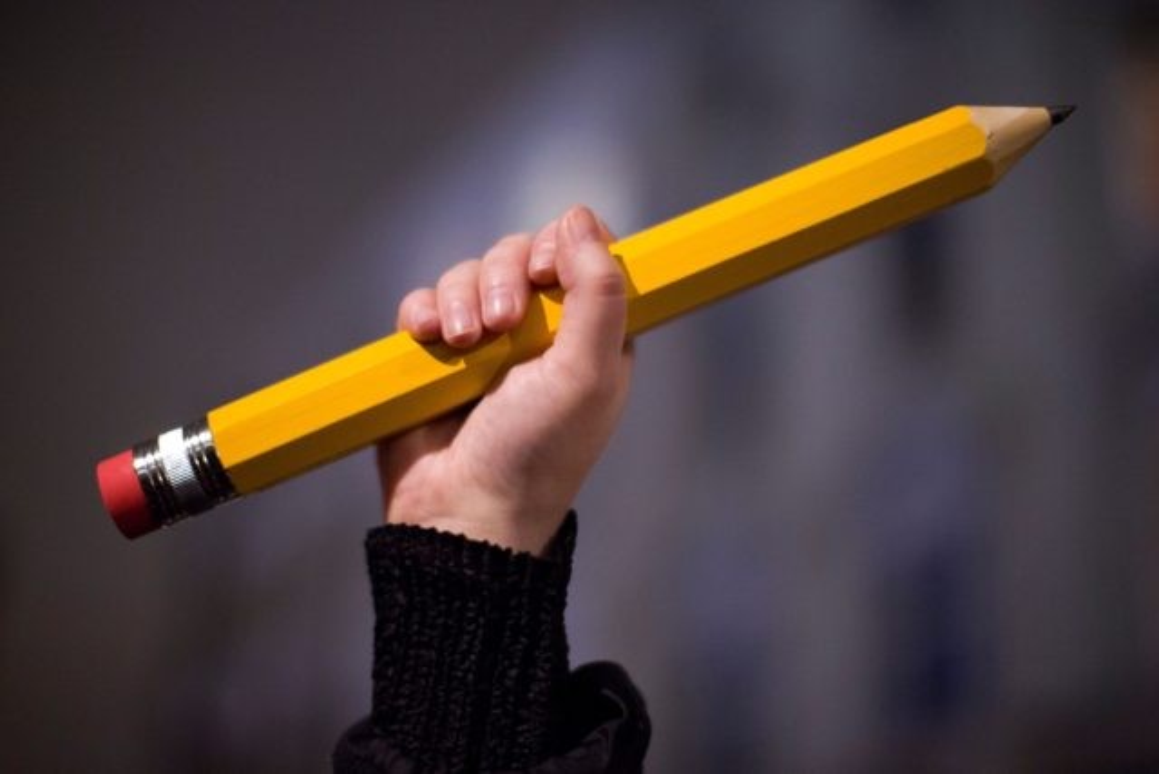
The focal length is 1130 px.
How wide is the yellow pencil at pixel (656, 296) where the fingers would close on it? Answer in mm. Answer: 30
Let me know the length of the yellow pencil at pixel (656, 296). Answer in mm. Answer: 360
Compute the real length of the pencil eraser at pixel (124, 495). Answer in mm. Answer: 30
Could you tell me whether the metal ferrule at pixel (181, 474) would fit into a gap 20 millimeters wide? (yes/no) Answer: No
